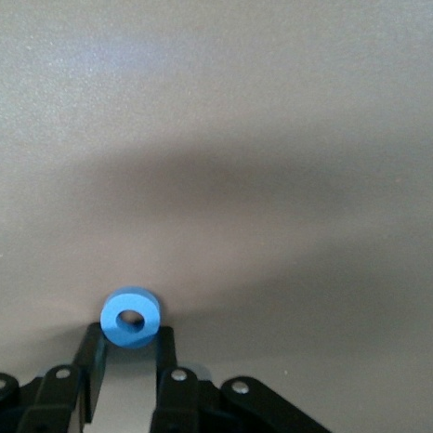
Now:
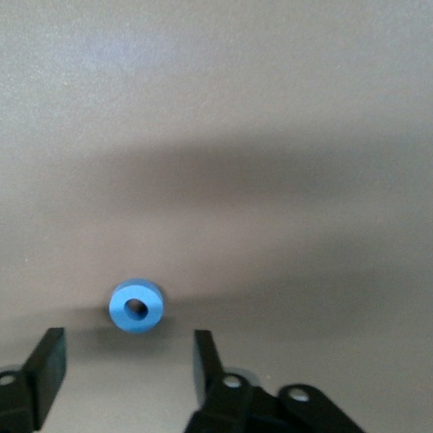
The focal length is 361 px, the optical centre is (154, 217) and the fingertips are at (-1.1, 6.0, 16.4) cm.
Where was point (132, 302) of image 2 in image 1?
[127, 314]
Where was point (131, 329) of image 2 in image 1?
[126, 343]
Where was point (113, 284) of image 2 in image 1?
[107, 294]
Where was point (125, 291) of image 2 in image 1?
[119, 300]
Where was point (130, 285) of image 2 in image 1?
[124, 294]
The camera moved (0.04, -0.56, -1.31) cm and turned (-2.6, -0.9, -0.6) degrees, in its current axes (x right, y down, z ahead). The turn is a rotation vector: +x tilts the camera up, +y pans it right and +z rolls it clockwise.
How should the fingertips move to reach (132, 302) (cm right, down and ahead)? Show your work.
In image 1: (127, 314)
Lens distortion: small
With the camera's turn undone = (127, 314) rotated by (2.6, 0.9, 0.6) degrees = (132, 296)
Disparity in y = 296 - 302 = -6 px, too small to triangulate
Estimated depth ≈ 17.5 cm
Right of the camera = (x - centre x) * depth / focal length = (132 - 154) * 17.5 / 361 = -1.1 cm
Down from the camera = (y - centre y) * depth / focal length = (302 - 217) * 17.5 / 361 = 4.1 cm
Offset = (right, down, depth) - fingertips = (-1.1, 4.1, 17.5) - (-1.1, 6.0, 16.4) = (0.0, -1.9, 1.1) cm
Between the fingers? maybe
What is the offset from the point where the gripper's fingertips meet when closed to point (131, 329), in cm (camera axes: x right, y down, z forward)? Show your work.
In image 1: (126, 343)
Lens distortion: small
With the camera's turn undone = (126, 343) rotated by (2.6, 0.9, 0.6) degrees = (131, 325)
Disparity in y = 325 - 329 = -4 px, too small to triangulate
Estimated depth ≈ 17.1 cm
Right of the camera = (x - centre x) * depth / focal length = (131 - 154) * 17.1 / 361 = -1.1 cm
Down from the camera = (y - centre y) * depth / focal length = (329 - 217) * 17.1 / 361 = 5.3 cm
Offset = (right, down, depth) - fingertips = (-1.1, 5.3, 17.1) - (-1.1, 6.0, 16.4) = (0.0, -0.7, 0.7) cm
Between the fingers? maybe
